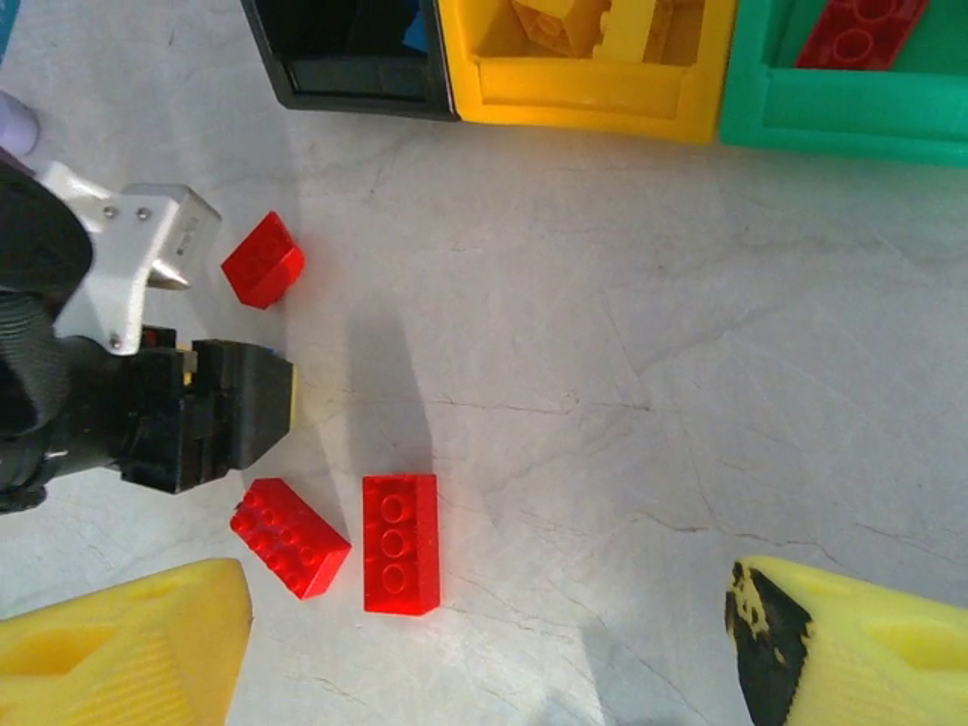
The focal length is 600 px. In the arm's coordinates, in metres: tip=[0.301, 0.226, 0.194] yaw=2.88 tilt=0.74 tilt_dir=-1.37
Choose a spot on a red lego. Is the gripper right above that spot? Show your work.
Red lego: at (291, 537)
Going straight down, the gripper lands at: (644, 517)
Gap right in the image ~ -0.176 m
Gap up in the image ~ -0.012 m
Image right, in the arm's axes = (cos(yaw), sin(yaw)) = (cos(2.88), sin(2.88)) = (-0.966, 0.259)
Image up, in the arm's axes = (-sin(yaw), cos(yaw)) = (-0.259, -0.966)
Move = gap right * image right + gap up * image up = -0.176 * (-0.966, 0.259) + (-0.012) * (-0.259, -0.966) = (0.173, -0.034) m
Target = tip + move = (0.301, 0.226) + (0.173, -0.034) = (0.474, 0.192) m
Length of the move = sqrt(0.173**2 + (-0.034)**2) = 0.176 m
Lined up (within 0.02 m)? 0.176 >= 0.02, so no
